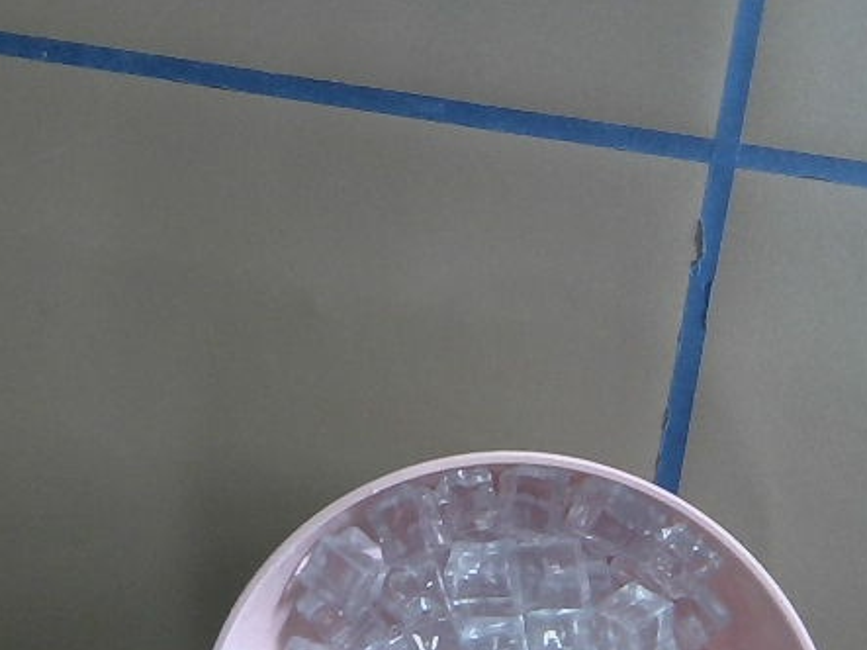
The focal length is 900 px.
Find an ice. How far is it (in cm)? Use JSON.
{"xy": [635, 637], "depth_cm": 31.5}
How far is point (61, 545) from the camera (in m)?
0.39
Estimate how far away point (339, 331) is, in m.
0.38
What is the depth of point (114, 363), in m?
0.39
